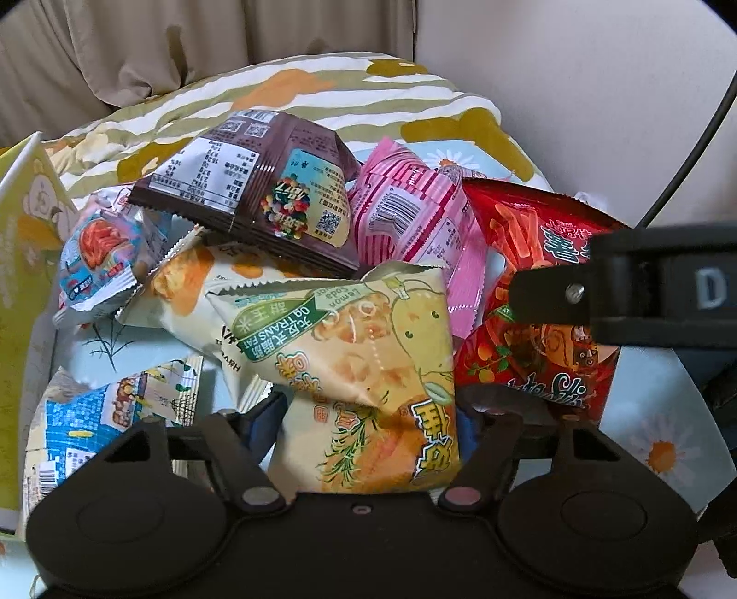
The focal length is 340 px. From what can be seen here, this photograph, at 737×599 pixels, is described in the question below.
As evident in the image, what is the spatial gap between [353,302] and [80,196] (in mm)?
868

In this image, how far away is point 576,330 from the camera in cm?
13.5

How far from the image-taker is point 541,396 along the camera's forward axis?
0.473 ft

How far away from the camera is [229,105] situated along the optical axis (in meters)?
0.730

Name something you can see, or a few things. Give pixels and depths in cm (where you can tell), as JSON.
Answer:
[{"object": "brown pouch", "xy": [258, 184], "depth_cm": 14.8}, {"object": "blue-and-white packet", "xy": [96, 414], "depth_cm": 11.1}, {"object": "red chip bag", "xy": [544, 257], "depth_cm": 13.4}, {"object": "yellow-green snack bag", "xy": [363, 360], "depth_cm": 11.6}, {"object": "orange-and-white bag", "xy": [193, 286], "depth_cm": 15.5}, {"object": "yellow-green carton", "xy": [18, 286]}]

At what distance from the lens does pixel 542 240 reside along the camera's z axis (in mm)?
141

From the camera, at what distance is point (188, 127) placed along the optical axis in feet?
2.217

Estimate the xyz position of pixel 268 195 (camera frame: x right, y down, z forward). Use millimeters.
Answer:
(-45, -59, 151)

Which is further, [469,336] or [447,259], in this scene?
[447,259]

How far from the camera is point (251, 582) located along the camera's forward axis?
1.50 inches

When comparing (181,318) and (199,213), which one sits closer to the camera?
(199,213)

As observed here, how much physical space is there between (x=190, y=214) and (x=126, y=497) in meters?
0.126

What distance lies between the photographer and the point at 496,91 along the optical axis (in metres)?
0.801

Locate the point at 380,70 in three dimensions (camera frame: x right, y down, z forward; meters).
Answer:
(0.049, -0.737, 0.819)

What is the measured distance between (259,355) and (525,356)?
0.112 meters

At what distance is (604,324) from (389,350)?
7.1 cm

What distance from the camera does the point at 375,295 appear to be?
130mm

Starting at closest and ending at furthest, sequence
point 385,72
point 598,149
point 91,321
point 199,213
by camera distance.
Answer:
1. point 199,213
2. point 91,321
3. point 598,149
4. point 385,72
